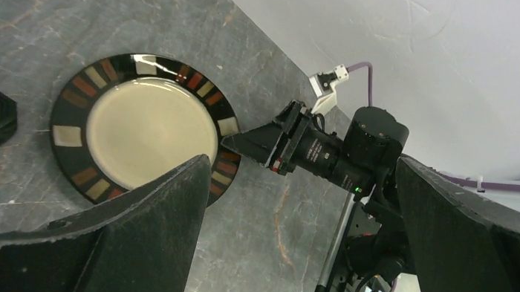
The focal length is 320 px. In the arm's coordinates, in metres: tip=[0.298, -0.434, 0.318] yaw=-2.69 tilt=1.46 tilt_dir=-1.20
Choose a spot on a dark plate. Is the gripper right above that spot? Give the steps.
Dark plate: pixel (117, 69)
Going straight down, the gripper lands at: (143, 257)
Error right in the picture ~ -0.090 m
Error up in the picture ~ 0.208 m
Picture right, in the arm's axes = (cos(yaw), sin(yaw)) = (cos(-2.69), sin(-2.69)) = (-0.900, -0.436)
Picture up, in the arm's axes = (-sin(yaw), cos(yaw)) = (0.436, -0.900)
Move = error right * picture right + error up * picture up = -0.090 * (-0.900, -0.436) + 0.208 * (0.436, -0.900) = (0.172, -0.148) m
Target = tip + move = (0.298, -0.434) + (0.172, -0.148) = (0.470, -0.582) m
Length of the move = sqrt(0.172**2 + (-0.148)**2) = 0.227 m
Lined up (within 0.02 m)? 0.227 >= 0.02, so no
